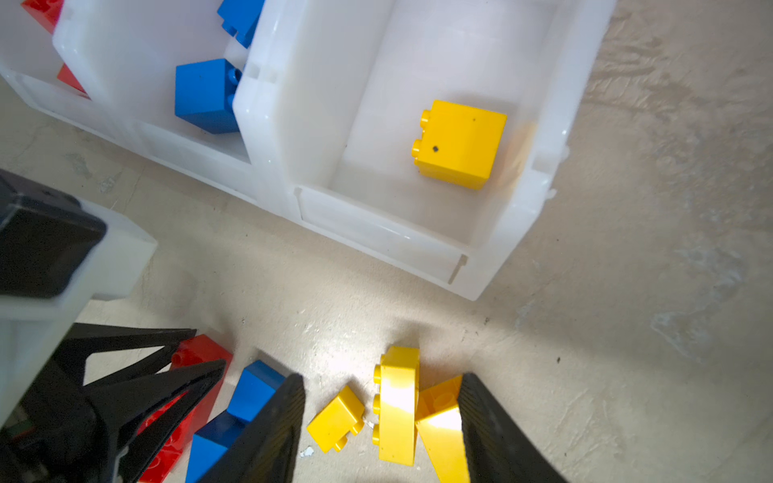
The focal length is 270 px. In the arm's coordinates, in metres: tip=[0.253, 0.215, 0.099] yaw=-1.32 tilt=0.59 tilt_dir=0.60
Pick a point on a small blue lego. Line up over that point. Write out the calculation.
Small blue lego: pixel (205, 81)
Spot straight below the gripper: (409, 331)
Gap right in the picture ~ -0.125 m
Gap up in the picture ~ 0.151 m
Picture right, in the arm's axes = (cos(yaw), sin(yaw)) = (cos(-1.32), sin(-1.32)) = (0.248, -0.969)
Picture up, in the arm's axes = (-sin(yaw), cos(yaw)) = (0.969, 0.248)
Move = gap right * picture right + gap up * picture up = -0.125 * (0.248, -0.969) + 0.151 * (0.969, 0.248) = (0.115, 0.159) m
Target = tip + move = (0.253, 0.215) + (0.115, 0.159) = (0.368, 0.374) m
Length of the move = sqrt(0.115**2 + 0.159**2) = 0.196 m
Already lined up (within 0.02 m)? 0.196 >= 0.02, so no
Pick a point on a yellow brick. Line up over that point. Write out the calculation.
Yellow brick: pixel (395, 374)
Spot straight below the gripper: (409, 331)
Gap right in the picture ~ -0.004 m
Gap up in the picture ~ -0.015 m
Picture right, in the arm's axes = (cos(yaw), sin(yaw)) = (cos(-1.32), sin(-1.32)) = (0.248, -0.969)
Picture up, in the arm's axes = (-sin(yaw), cos(yaw)) = (0.969, 0.248)
Move = gap right * picture right + gap up * picture up = -0.004 * (0.248, -0.969) + (-0.015) * (0.969, 0.248) = (-0.016, 0.000) m
Target = tip + move = (0.253, 0.215) + (-0.016, 0.000) = (0.237, 0.215) m
Length of the move = sqrt((-0.016)**2 + 0.000**2) = 0.016 m
Already lined up (within 0.02 m)? 0.016 < 0.02, so yes
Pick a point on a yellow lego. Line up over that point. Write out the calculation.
Yellow lego: pixel (455, 149)
Spot straight below the gripper: (409, 331)
Gap right in the picture ~ 0.029 m
Gap up in the picture ~ 0.097 m
Picture right, in the arm's axes = (cos(yaw), sin(yaw)) = (cos(-1.32), sin(-1.32)) = (0.248, -0.969)
Picture up, in the arm's axes = (-sin(yaw), cos(yaw)) = (0.969, 0.248)
Move = gap right * picture right + gap up * picture up = 0.029 * (0.248, -0.969) + 0.097 * (0.969, 0.248) = (0.101, -0.004) m
Target = tip + move = (0.253, 0.215) + (0.101, -0.004) = (0.354, 0.211) m
Length of the move = sqrt(0.101**2 + (-0.004)**2) = 0.101 m
Already lined up (within 0.02 m)? 0.101 >= 0.02, so no
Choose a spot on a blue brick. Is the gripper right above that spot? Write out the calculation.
Blue brick: pixel (261, 379)
Spot straight below the gripper: (409, 331)
Gap right in the picture ~ -0.099 m
Gap up in the picture ~ -0.031 m
Picture right, in the arm's axes = (cos(yaw), sin(yaw)) = (cos(-1.32), sin(-1.32)) = (0.248, -0.969)
Picture up, in the arm's axes = (-sin(yaw), cos(yaw)) = (0.969, 0.248)
Move = gap right * picture right + gap up * picture up = -0.099 * (0.248, -0.969) + (-0.031) * (0.969, 0.248) = (-0.055, 0.088) m
Target = tip + move = (0.253, 0.215) + (-0.055, 0.088) = (0.198, 0.303) m
Length of the move = sqrt((-0.055)**2 + 0.088**2) = 0.104 m
Lined up (within 0.02 m)? 0.104 >= 0.02, so no
